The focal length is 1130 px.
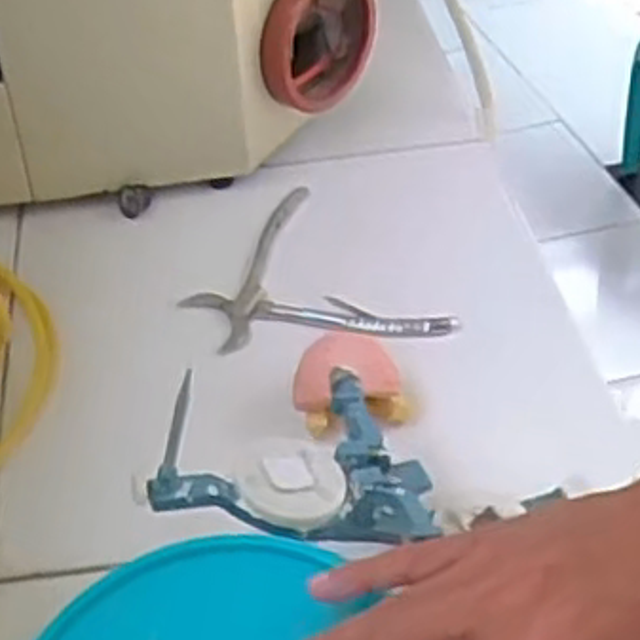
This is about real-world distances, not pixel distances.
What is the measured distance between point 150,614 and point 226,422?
0.852 feet

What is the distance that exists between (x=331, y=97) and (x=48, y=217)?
0.815 feet

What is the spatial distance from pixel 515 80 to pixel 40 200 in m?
1.999

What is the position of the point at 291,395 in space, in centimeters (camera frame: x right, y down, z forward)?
(-1.8, 4.8, 71.8)

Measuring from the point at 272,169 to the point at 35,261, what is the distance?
0.694ft

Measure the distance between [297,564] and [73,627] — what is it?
9.1 cm

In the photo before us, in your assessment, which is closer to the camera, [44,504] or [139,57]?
[44,504]

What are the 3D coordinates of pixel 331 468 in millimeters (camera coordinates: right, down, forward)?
(5, 73, 563)

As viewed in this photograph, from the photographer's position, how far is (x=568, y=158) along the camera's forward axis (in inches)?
88.65

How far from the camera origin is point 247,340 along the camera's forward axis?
0.789 m

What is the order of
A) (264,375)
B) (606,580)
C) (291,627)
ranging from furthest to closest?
(264,375) > (291,627) > (606,580)

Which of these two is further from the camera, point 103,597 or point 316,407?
point 316,407

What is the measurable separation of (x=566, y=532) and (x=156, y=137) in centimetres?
57.4

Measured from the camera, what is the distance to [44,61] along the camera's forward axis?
2.733ft

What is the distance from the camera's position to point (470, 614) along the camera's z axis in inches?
14.86

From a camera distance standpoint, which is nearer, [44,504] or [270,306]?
[44,504]

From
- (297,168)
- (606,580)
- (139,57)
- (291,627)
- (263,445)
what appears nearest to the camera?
(606,580)

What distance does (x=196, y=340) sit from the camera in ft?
2.576

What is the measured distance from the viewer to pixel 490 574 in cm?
38.8

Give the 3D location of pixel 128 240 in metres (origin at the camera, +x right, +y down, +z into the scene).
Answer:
(-0.153, -0.064, 0.897)

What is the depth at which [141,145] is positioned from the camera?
889mm

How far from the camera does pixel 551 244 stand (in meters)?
2.167

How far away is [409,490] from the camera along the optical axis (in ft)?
1.861
